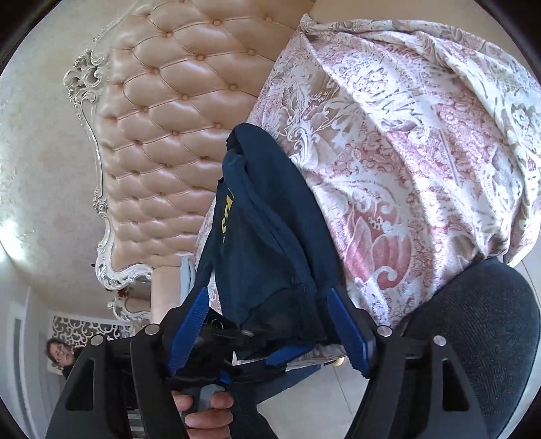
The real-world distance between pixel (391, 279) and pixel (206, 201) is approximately 781 mm.
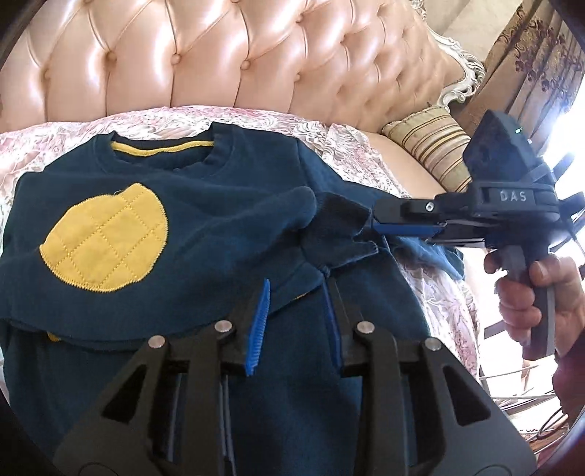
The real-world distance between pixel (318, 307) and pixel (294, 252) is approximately 41 mm.
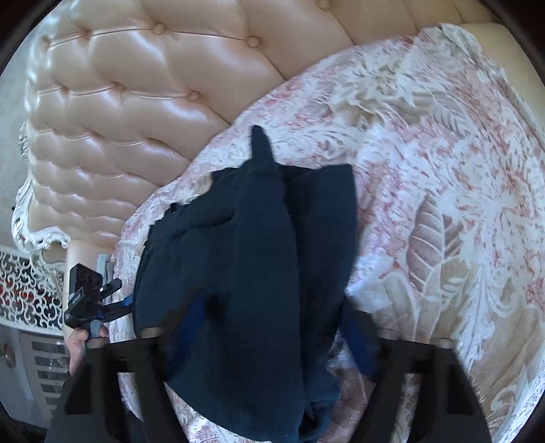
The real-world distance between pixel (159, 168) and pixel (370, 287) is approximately 468 mm.
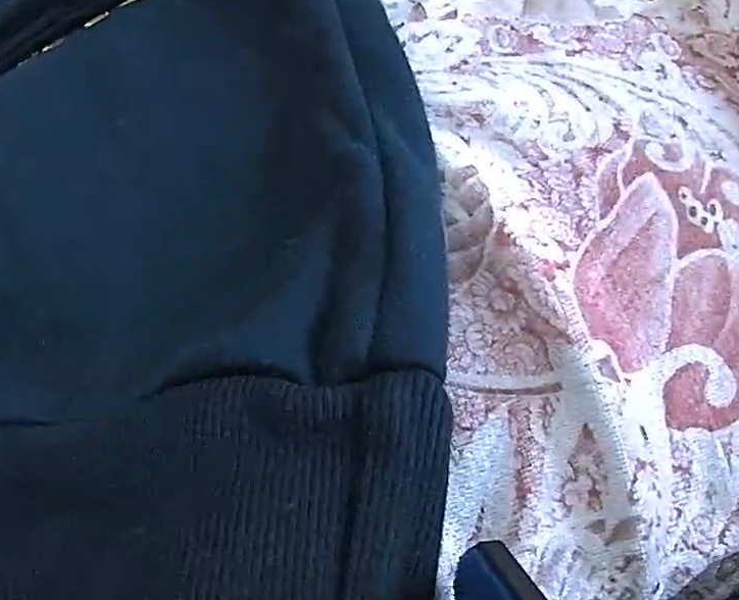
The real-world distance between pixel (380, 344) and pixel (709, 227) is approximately 89 mm.
